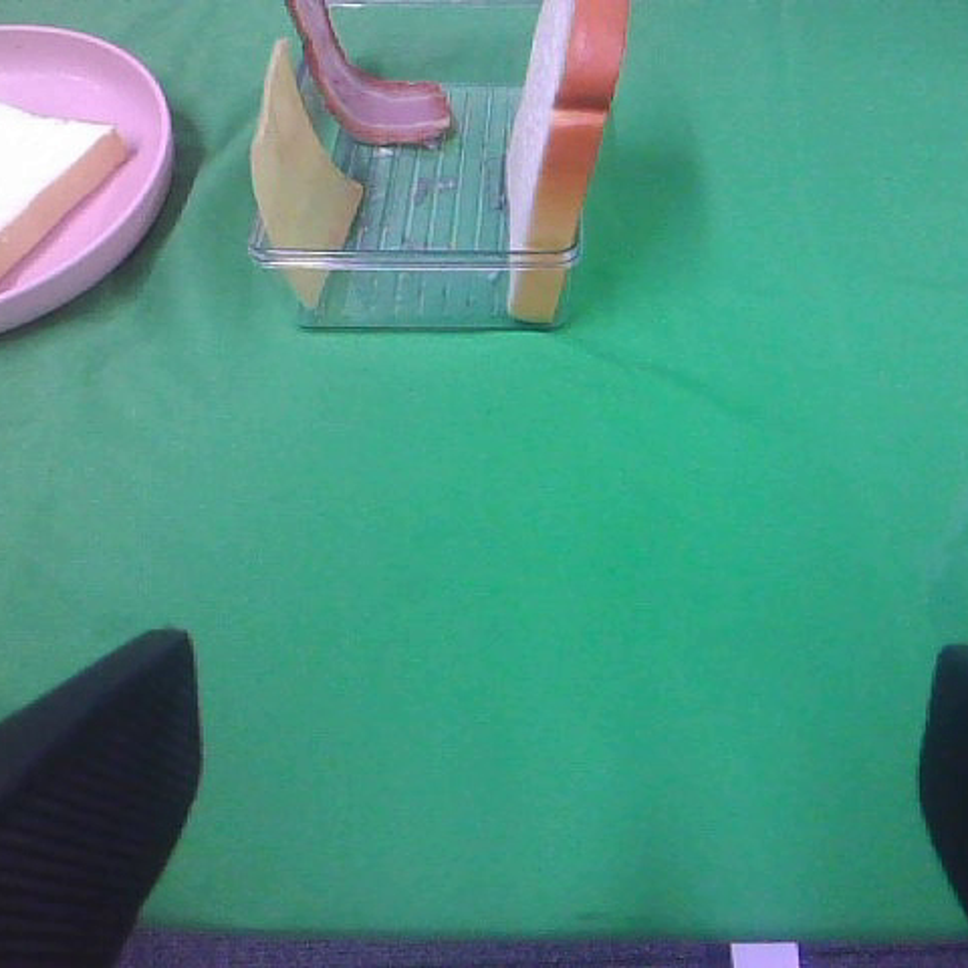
Suppose a gust pushed the white bread slice at (9, 170) leftward in the camera's view. Would that bring it nearer to the bacon strip at (380, 111) side to side?
=> No.
Rotate this picture by 180°. Which side is the white bread slice at (9, 170) on relative to the bacon strip at (380, 111), left or right?
=> Right.
